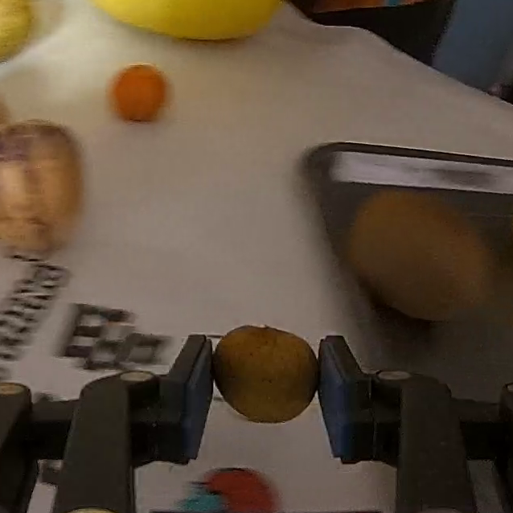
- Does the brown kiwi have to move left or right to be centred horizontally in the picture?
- Left.
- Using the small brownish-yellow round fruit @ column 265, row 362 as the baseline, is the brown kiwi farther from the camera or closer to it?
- Farther.
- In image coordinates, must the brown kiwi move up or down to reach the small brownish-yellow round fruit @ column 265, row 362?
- Down.
